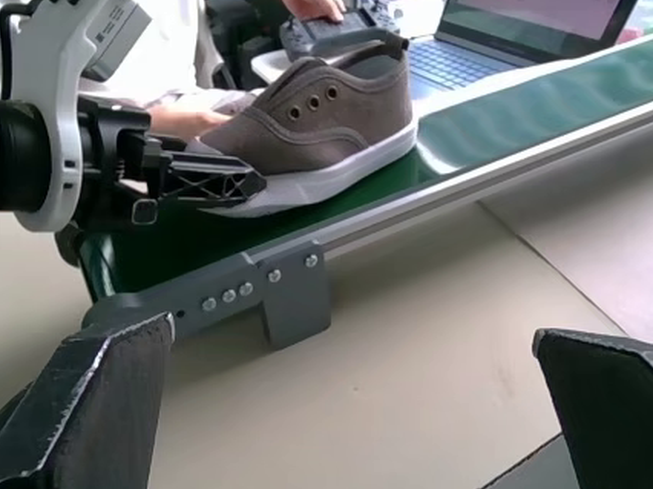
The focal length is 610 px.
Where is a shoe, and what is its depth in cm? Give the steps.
Position in the image: (330, 123)
Endpoints: (291, 64), (323, 200)
Size in pixels = √((323 - 291)² + (200 - 64)²) = 140 px
Actual size ≈ 7.5 cm
Depth = focal length · actual size / size in pixels = 610 · 7.5 / 140 = 32.7 cm
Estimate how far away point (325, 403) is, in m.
0.318
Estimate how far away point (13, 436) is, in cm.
6.2
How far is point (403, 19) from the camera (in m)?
1.084
